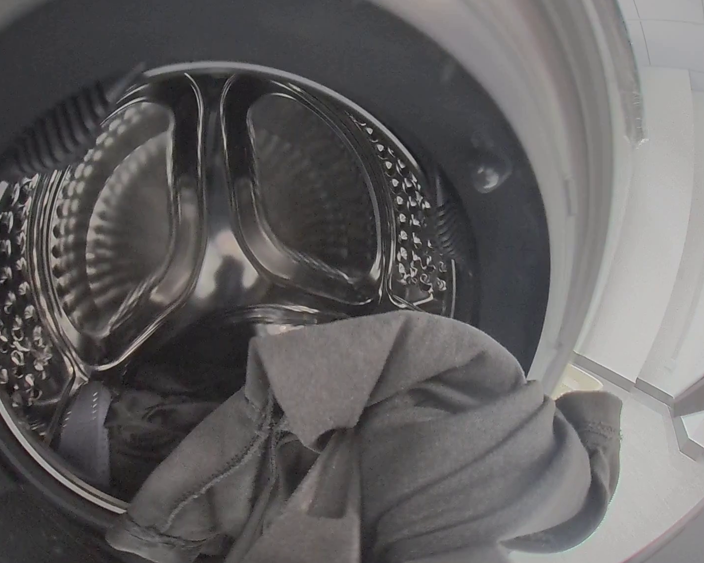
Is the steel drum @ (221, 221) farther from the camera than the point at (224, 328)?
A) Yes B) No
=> B
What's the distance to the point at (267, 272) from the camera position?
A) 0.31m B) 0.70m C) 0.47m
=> A
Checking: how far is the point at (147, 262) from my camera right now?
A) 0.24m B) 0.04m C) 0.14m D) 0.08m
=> A
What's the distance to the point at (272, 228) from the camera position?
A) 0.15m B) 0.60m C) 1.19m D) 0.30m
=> D
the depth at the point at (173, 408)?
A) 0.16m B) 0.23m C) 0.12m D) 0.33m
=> B
